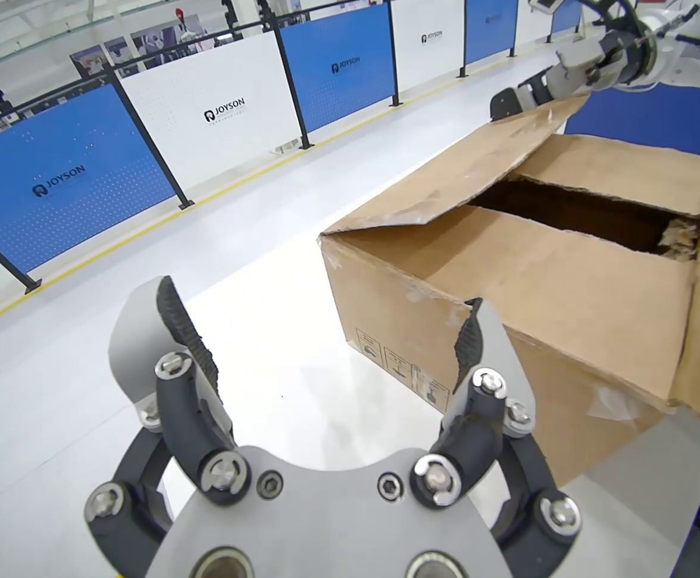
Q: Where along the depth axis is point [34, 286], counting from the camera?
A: The depth is 195.4 cm.
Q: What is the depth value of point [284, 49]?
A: I'd estimate 257.1 cm.
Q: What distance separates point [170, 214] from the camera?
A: 244.6 cm from the camera.
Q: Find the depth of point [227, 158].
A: 265.6 cm, roughly.
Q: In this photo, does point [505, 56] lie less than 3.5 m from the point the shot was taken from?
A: No
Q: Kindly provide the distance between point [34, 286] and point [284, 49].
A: Looks like 302.5 cm.
